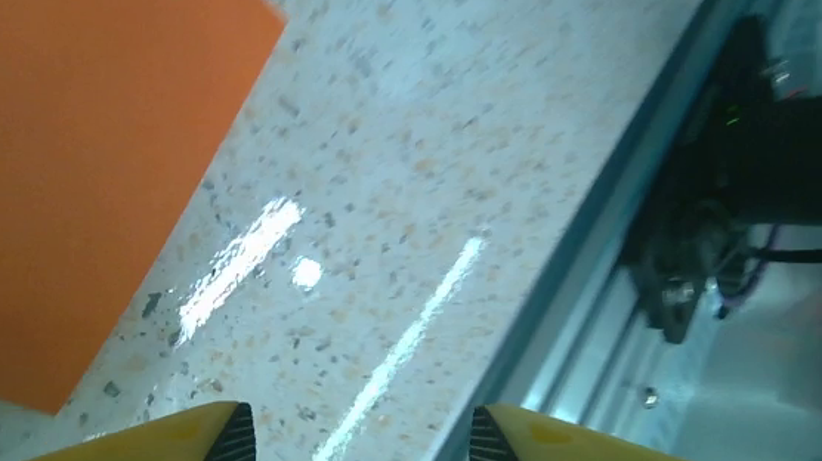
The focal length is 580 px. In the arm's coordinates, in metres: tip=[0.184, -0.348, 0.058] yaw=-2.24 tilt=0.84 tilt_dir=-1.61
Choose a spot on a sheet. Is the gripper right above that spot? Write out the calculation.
Sheet: pixel (30, 117)
Going straight down, the gripper lands at: (222, 369)
Gap right in the image ≈ -0.038 m
Gap up in the image ≈ 0.051 m
Image right, in the arm's axes = (cos(yaw), sin(yaw)) = (cos(-2.24), sin(-2.24)) = (-0.620, -0.784)
Image up, in the arm's axes = (-sin(yaw), cos(yaw)) = (0.784, -0.620)
Move = gap right · image right + gap up · image up = -0.038 · (-0.620, -0.784) + 0.051 · (0.784, -0.620) = (0.064, -0.002) m
Target = tip + move = (0.184, -0.348) + (0.064, -0.002) = (0.248, -0.350) m
Distance to move = √(0.064² + (-0.002)²) = 0.064 m
Lined up (within 0.02 m)? 0.064 ≥ 0.02, so no
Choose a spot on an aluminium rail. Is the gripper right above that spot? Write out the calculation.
Aluminium rail: pixel (592, 250)
Going straight down, the gripper lands at: (222, 369)
Gap right in the image ≈ 0.166 m
Gap up in the image ≈ 0.019 m
Image right, in the arm's axes = (cos(yaw), sin(yaw)) = (cos(-2.24), sin(-2.24)) = (-0.620, -0.784)
Image up, in the arm's axes = (-sin(yaw), cos(yaw)) = (0.784, -0.620)
Move = gap right · image right + gap up · image up = 0.166 · (-0.620, -0.784) + 0.019 · (0.784, -0.620) = (-0.088, -0.142) m
Target = tip + move = (0.184, -0.348) + (-0.088, -0.142) = (0.096, -0.490) m
Distance to move = √((-0.088)² + (-0.142)²) = 0.167 m
Lined up (within 0.02 m)? 0.167 ≥ 0.02, so no
